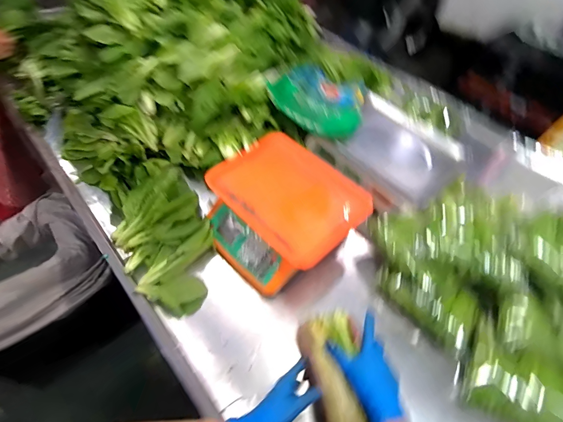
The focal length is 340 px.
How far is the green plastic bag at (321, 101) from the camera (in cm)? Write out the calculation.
Opposite edges: (266, 82), (361, 121)
Real span ≈ 27.0 cm
Span in the image = √((361 - 266)² + (121 - 82)²) = 103 px
Depth = focal length · real span / span in the image = 340 · 27.0 / 103 = 89.1 cm
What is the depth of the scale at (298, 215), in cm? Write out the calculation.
Opposite edges: (225, 260), (329, 163)
Real span ≈ 30.8 cm
Span in the image = √((329 - 225)² + (260 - 163)²) = 142 px
Depth = focal length · real span / span in the image = 340 · 30.8 / 142 = 73.7 cm
